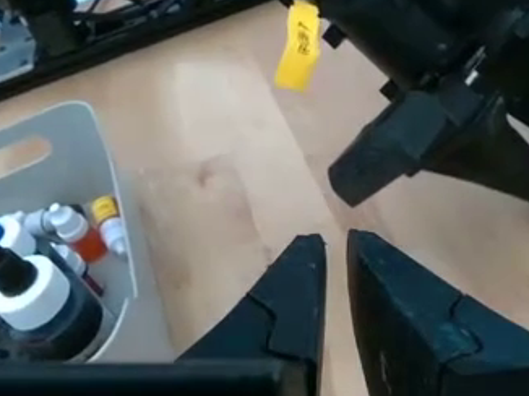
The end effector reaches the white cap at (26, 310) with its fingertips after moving 110 mm to the left, 72 mm down and 73 mm forward.
